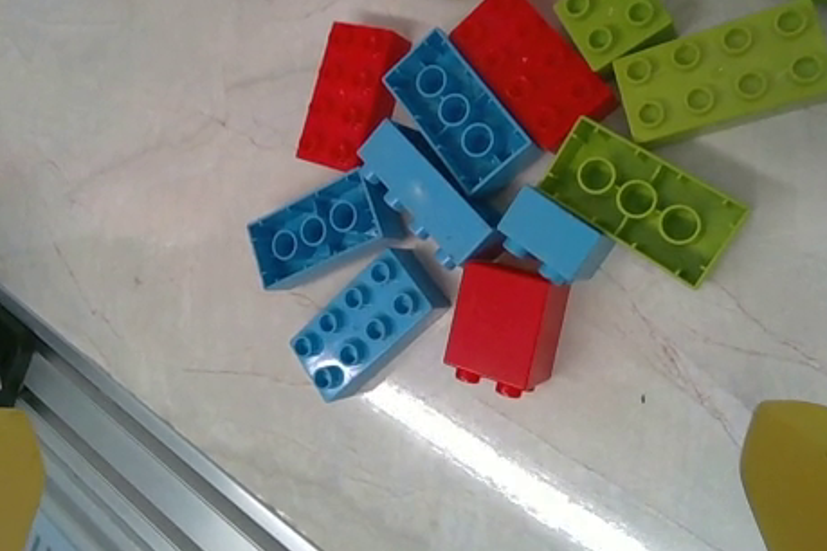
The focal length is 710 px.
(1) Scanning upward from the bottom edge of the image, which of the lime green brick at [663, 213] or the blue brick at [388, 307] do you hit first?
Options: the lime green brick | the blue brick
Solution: the blue brick
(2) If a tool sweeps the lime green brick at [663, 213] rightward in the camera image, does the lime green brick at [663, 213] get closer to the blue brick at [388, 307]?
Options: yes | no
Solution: no
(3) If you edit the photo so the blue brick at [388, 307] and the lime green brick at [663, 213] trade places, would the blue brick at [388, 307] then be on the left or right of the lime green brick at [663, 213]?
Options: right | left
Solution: right
